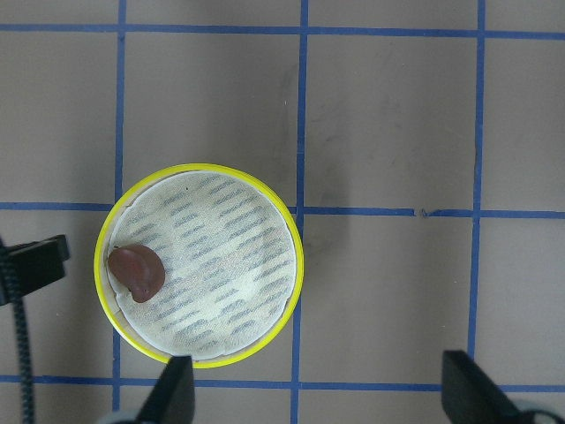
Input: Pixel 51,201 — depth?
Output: 54.5 centimetres.
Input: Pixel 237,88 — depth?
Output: 54.1 centimetres.
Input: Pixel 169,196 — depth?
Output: 46.1 centimetres.
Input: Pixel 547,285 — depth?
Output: 54.9 centimetres.
